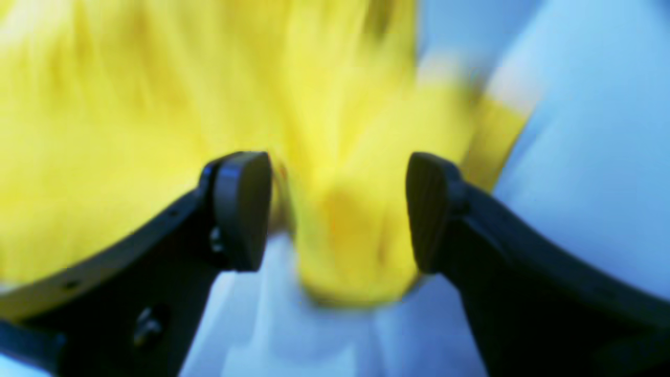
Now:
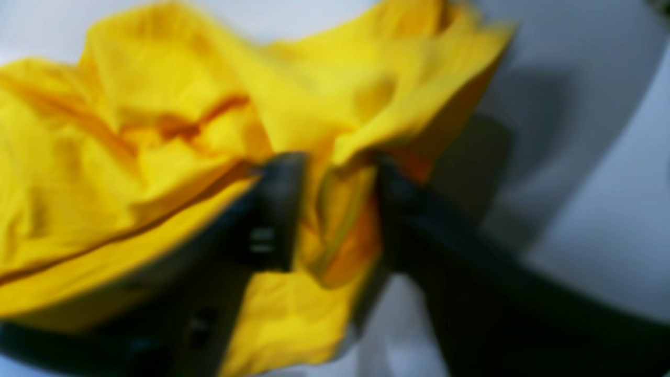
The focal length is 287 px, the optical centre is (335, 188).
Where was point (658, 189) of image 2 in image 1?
out of view
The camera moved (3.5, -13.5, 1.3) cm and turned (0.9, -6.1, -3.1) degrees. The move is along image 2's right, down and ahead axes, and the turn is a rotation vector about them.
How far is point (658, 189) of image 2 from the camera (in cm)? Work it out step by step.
Same point in image 1: out of view, so can't triangulate
Depth by eye: about 15.0 cm
